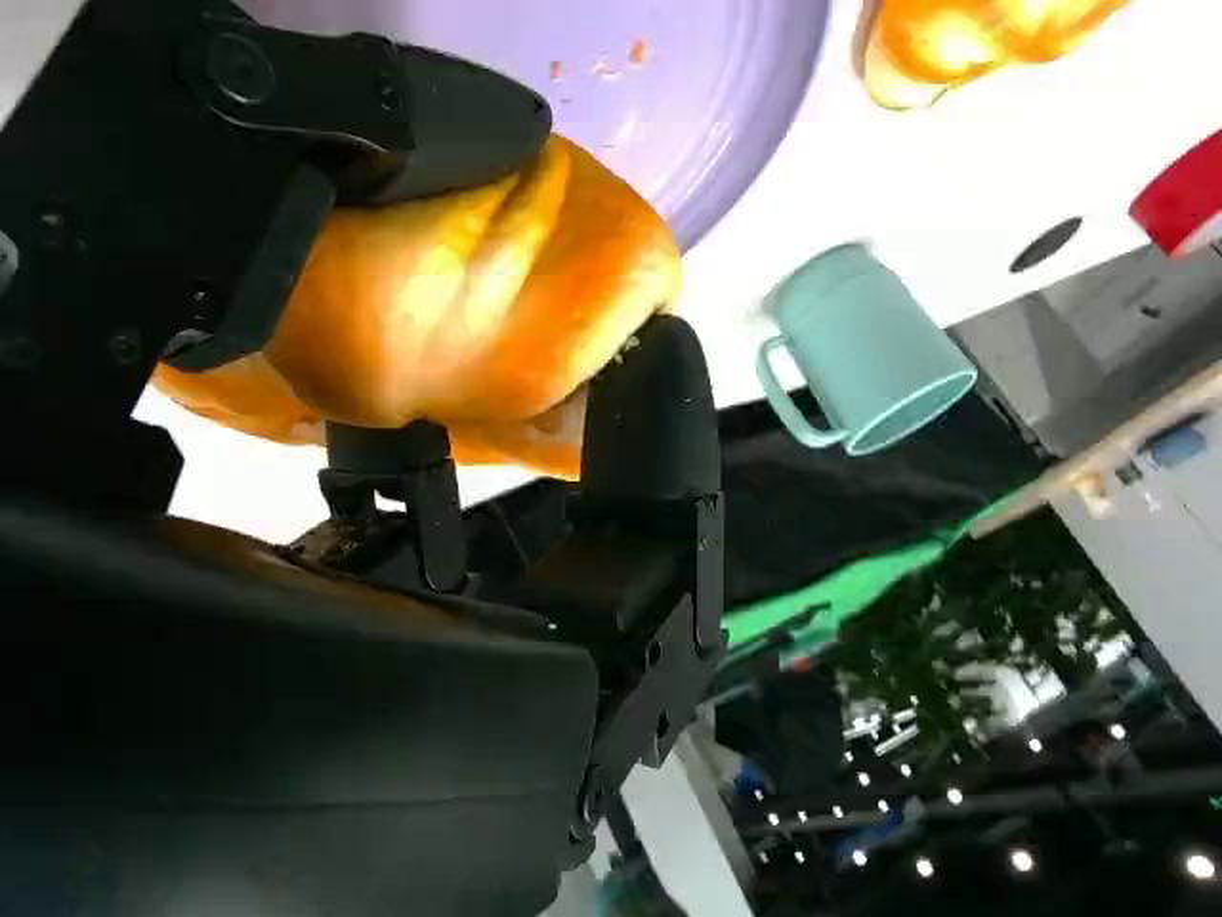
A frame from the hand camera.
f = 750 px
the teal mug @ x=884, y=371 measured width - 9.0 centimetres
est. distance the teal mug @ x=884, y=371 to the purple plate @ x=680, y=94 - 18.9 centimetres
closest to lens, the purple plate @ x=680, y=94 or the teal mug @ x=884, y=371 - the purple plate
